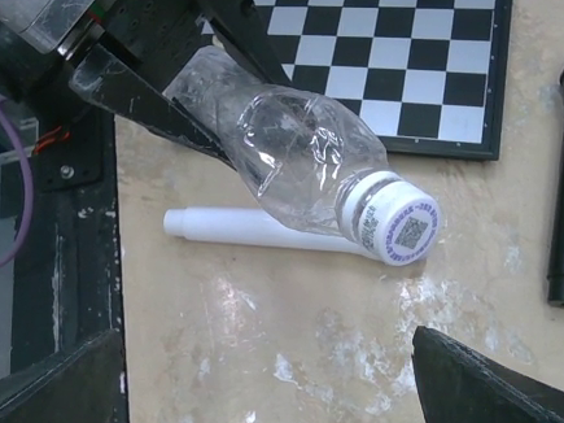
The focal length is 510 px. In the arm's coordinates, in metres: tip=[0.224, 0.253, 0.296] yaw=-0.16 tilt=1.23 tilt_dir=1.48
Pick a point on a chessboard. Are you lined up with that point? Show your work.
Chessboard: pixel (407, 49)
Going straight down, the gripper lands at: (333, 417)
Error right in the image ≈ 0.086 m
Error up in the image ≈ 0.327 m
Image right, in the arm's axes = (cos(yaw), sin(yaw)) = (cos(-0.16), sin(-0.16)) = (0.987, -0.159)
Image up, in the arm's axes = (-sin(yaw), cos(yaw)) = (0.159, 0.987)
Move = error right · image right + error up · image up = 0.086 · (0.987, -0.159) + 0.327 · (0.159, 0.987) = (0.137, 0.309) m
Goal = tip + move = (0.224, 0.253) + (0.137, 0.309) = (0.361, 0.562) m
Length of the move = √(0.137² + 0.309²) = 0.338 m
Lined up (within 0.02 m)? 0.338 ≥ 0.02, so no
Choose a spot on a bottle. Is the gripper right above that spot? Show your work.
Bottle: pixel (309, 160)
Going straight down, the gripper lands at: (333, 417)
Error right in the image ≈ 0.011 m (measured parallel to the ground, though from here the point appears left of the landing spot)
Error up in the image ≈ 0.084 m
Image right, in the arm's axes = (cos(yaw), sin(yaw)) = (cos(-0.16), sin(-0.16)) = (0.987, -0.159)
Image up, in the arm's axes = (-sin(yaw), cos(yaw)) = (0.159, 0.987)
Move = error right · image right + error up · image up = 0.011 · (0.987, -0.159) + 0.084 · (0.159, 0.987) = (0.024, 0.081) m
Goal = tip + move = (0.224, 0.253) + (0.024, 0.081) = (0.248, 0.334) m
Length of the move = √(0.024² + 0.081²) = 0.084 m
Lined up (within 0.02 m)? 0.084 ≥ 0.02, so no
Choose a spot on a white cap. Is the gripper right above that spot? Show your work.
White cap: pixel (387, 216)
Going straight down, the gripper lands at: (333, 417)
Error right in the image ≈ 0.039 m
Error up in the image ≈ 0.048 m
Image right, in the arm's axes = (cos(yaw), sin(yaw)) = (cos(-0.16), sin(-0.16)) = (0.987, -0.159)
Image up, in the arm's axes = (-sin(yaw), cos(yaw)) = (0.159, 0.987)
Move = error right · image right + error up · image up = 0.039 · (0.987, -0.159) + 0.048 · (0.159, 0.987) = (0.046, 0.041) m
Goal = tip + move = (0.224, 0.253) + (0.046, 0.041) = (0.270, 0.294) m
Length of the move = √(0.046² + 0.041²) = 0.062 m
Lined up (within 0.02 m)? 0.062 ≥ 0.02, so no
